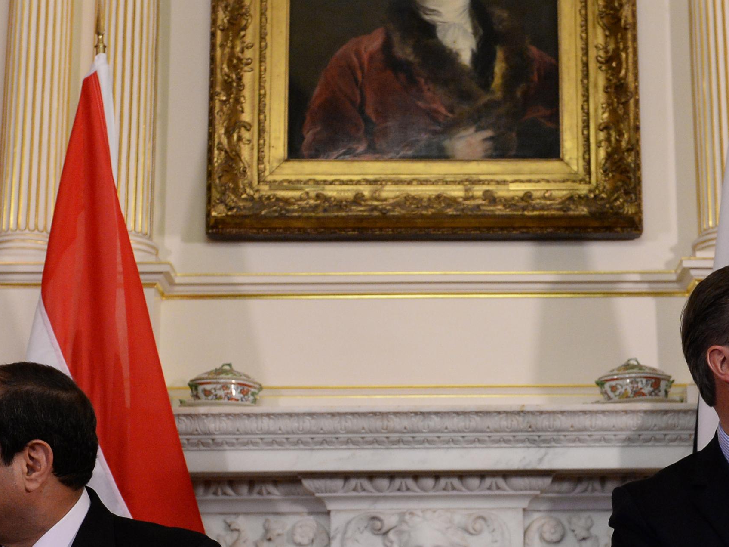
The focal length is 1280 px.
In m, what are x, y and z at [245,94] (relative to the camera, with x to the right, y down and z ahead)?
(-0.44, -0.66, 4.69)

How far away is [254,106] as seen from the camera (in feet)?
15.4

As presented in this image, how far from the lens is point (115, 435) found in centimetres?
371

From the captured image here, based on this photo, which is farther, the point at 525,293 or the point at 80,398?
the point at 525,293

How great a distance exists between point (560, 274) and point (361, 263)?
0.70m

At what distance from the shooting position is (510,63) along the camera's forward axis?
4652 mm

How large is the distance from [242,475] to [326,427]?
1.05 ft

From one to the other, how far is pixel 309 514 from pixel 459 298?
95 centimetres

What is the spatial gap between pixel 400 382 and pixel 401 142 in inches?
34.4

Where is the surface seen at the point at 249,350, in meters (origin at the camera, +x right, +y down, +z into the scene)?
(-0.40, 0.27, 4.49)

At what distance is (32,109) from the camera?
4.57 metres

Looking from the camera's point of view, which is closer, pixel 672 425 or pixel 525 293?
pixel 672 425

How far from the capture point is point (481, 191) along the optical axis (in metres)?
4.54

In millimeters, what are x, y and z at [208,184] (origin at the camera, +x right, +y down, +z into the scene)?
(-558, -318, 4609)

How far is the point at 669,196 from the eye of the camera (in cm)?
459

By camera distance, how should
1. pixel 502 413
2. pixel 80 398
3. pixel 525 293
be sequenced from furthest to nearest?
pixel 525 293 → pixel 502 413 → pixel 80 398

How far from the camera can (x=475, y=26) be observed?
467 centimetres

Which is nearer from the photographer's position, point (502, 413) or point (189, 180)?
point (502, 413)

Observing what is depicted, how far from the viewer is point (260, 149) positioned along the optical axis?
4.64m

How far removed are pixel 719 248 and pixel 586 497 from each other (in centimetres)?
87

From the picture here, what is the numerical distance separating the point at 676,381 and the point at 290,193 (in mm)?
1499

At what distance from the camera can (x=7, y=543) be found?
112 inches

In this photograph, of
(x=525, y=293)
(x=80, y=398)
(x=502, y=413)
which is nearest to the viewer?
(x=80, y=398)
